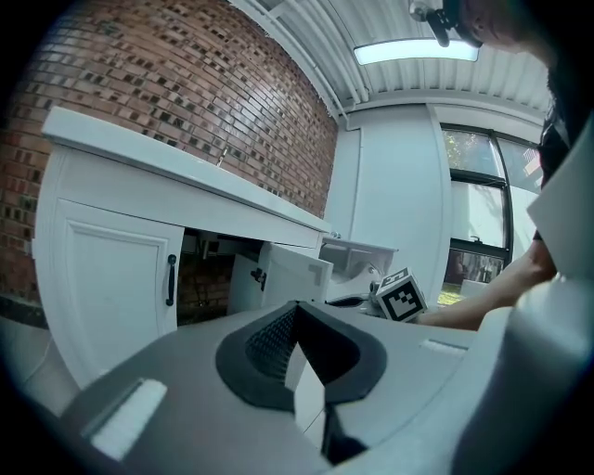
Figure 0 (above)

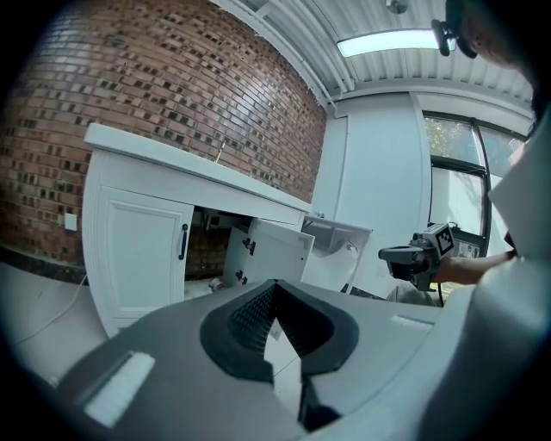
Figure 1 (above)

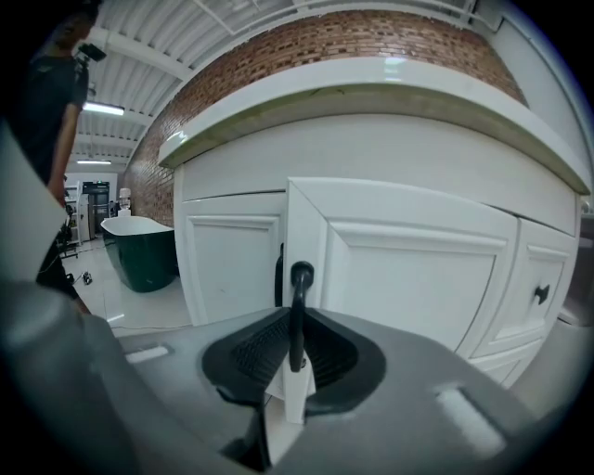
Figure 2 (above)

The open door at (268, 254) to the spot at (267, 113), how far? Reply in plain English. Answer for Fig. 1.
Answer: About 119.6 cm.
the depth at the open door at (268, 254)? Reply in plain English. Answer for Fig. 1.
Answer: 50.3 cm.
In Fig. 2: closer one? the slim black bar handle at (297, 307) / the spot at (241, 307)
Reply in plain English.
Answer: Going with the slim black bar handle at (297, 307).
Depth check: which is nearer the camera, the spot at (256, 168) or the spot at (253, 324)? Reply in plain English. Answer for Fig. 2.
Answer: The closer one is the spot at (253, 324).
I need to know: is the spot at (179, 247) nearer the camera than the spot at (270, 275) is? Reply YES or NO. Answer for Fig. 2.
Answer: NO.
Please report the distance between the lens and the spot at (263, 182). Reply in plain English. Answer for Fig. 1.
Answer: I'd estimate 113.1 cm.
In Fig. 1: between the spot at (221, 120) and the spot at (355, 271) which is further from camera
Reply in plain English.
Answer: The more distant is the spot at (355, 271).
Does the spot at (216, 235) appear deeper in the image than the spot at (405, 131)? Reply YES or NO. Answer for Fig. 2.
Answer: YES.
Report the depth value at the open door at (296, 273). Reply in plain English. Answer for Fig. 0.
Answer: 39.8 cm, roughly.
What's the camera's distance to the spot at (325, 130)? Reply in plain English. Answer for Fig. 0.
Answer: It's about 151.9 cm away.
